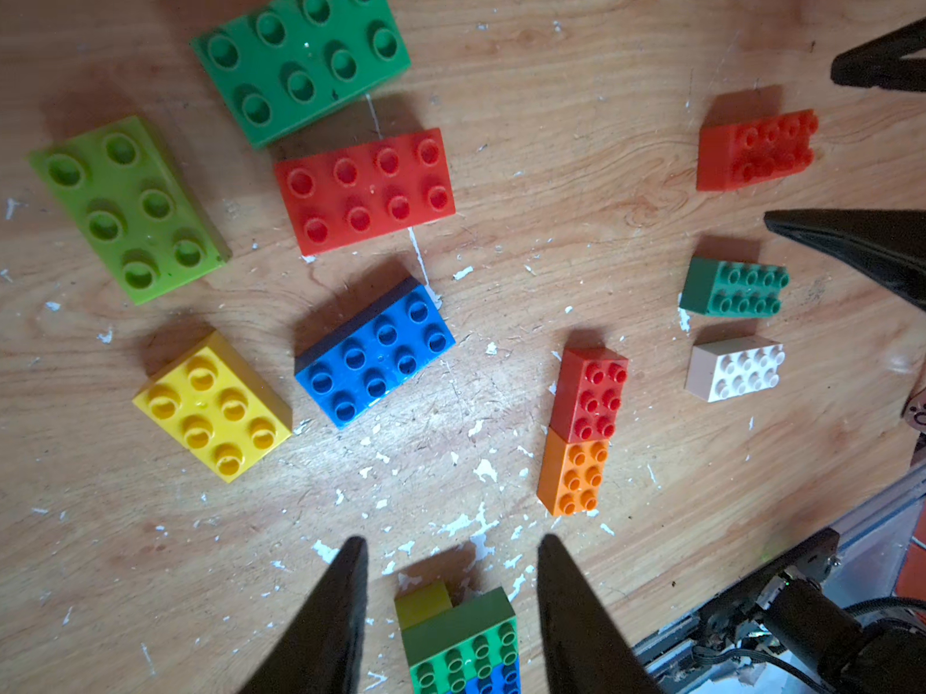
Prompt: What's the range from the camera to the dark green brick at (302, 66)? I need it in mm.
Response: 129

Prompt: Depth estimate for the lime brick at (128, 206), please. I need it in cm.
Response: 12.4

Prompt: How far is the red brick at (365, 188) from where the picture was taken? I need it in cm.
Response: 14.7

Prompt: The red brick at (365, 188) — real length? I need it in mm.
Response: 63

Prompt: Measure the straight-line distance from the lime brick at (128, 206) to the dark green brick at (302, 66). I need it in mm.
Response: 70

